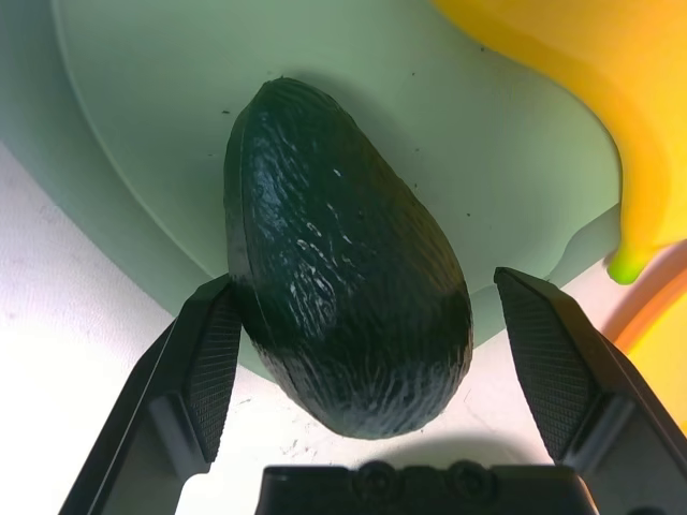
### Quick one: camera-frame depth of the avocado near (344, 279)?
I'd say 4in.

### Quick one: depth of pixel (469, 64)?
I'd say 5in.

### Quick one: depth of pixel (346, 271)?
I'd say 4in.

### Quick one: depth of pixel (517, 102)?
I'd say 5in.

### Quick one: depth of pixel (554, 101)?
I'd say 6in.

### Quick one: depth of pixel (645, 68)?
I'd say 5in.

